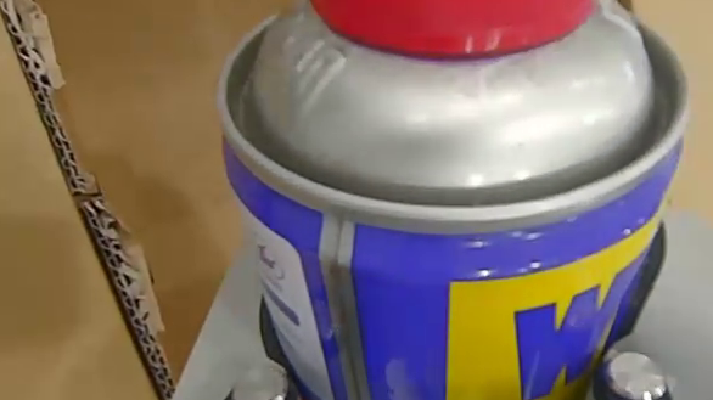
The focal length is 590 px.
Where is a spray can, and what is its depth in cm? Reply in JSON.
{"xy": [453, 140], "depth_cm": 6.5}
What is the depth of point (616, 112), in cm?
7.1
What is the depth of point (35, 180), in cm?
15.7
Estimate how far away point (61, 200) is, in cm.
16.1
